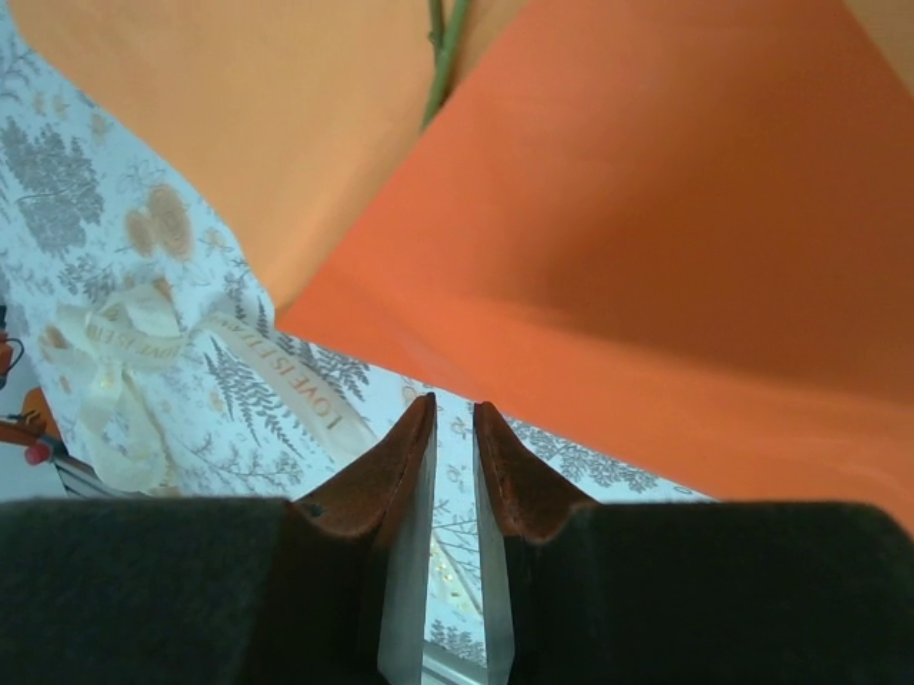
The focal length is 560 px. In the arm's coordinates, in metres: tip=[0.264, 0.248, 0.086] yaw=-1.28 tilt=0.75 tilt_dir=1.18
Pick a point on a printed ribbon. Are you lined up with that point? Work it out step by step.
Printed ribbon: at (129, 336)
Going straight down, the gripper lands at: (573, 327)
Error right in the image ≈ -0.294 m
Error up in the image ≈ -0.068 m
Image right, in the arm's axes = (cos(yaw), sin(yaw)) = (cos(-1.28), sin(-1.28)) = (0.287, -0.958)
Image up, in the arm's axes = (-sin(yaw), cos(yaw)) = (0.958, 0.287)
Move = error right × image right + error up × image up = -0.294 × (0.287, -0.958) + (-0.068) × (0.958, 0.287) = (-0.150, 0.262) m
Target = tip + move = (0.264, 0.248) + (-0.150, 0.262) = (0.114, 0.510) m
Distance to move = √((-0.150)² + 0.262²) = 0.302 m
Lined up (within 0.02 m)? 0.302 ≥ 0.02, so no
